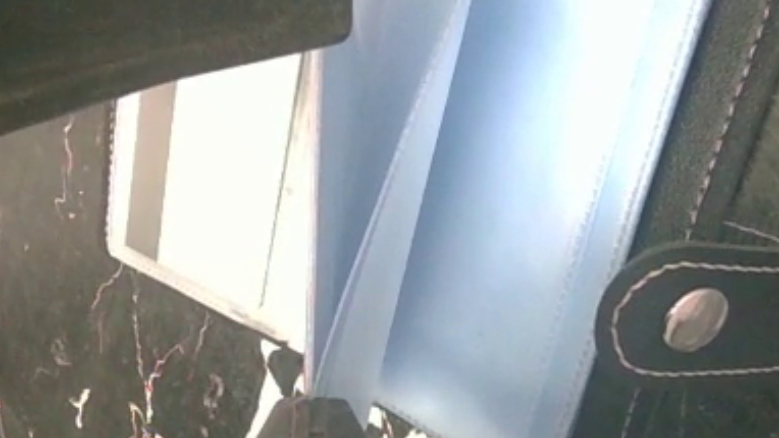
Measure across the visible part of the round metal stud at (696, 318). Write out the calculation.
True span ≈ 1.0 cm
Opposite edges: (669, 346), (722, 293)
Apparent span = √((722 - 669)² + (346 - 293)²) = 75 px
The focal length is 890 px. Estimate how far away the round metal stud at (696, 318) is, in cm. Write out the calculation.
Distance from the camera = focal length · true span / apparent span = 890 · 1.0 / 75 = 11.9 cm
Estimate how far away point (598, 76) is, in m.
0.147
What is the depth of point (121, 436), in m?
0.269
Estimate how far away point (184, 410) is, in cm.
24.6
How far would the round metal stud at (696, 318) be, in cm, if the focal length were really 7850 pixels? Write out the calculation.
Distance from the camera = focal length · true span / apparent span = 7850 · 1.0 / 75 = 104.7 cm
